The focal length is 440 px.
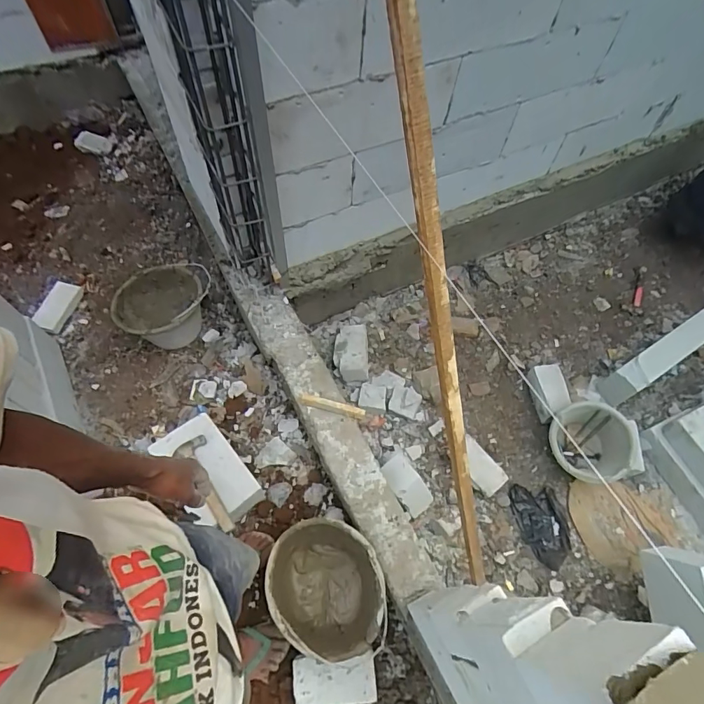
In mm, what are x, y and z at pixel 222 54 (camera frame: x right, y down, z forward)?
(-304, -695, 1040)

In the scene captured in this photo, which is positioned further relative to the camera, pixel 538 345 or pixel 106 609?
pixel 538 345

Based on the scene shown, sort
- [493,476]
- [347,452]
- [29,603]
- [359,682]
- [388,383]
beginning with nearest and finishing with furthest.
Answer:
[29,603]
[359,682]
[347,452]
[493,476]
[388,383]

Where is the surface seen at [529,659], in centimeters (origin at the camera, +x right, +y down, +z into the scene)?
(21.1, 36.7, 53.0)

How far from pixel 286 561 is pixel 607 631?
3.010 feet

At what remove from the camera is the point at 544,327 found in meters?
1.901

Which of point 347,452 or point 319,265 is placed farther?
point 319,265

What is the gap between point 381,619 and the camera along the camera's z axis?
107.1cm

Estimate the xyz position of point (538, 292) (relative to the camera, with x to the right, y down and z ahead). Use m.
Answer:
(0.839, -0.266, 1.999)

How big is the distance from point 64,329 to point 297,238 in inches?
43.02

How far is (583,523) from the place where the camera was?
153.1 centimetres

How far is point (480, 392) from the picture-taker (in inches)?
67.74

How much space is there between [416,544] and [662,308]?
1.610 meters

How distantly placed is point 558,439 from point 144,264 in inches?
72.15

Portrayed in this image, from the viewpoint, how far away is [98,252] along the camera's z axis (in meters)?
1.999

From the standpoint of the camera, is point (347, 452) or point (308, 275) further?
point (308, 275)

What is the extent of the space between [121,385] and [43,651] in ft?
5.079

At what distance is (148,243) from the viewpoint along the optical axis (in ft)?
6.658

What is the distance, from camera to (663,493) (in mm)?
1587

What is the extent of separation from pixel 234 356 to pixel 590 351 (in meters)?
1.433

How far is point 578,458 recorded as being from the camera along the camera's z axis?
1.586 m

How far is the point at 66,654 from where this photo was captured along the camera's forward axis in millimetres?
250

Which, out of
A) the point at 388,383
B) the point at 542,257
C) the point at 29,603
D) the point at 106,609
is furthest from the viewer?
the point at 542,257
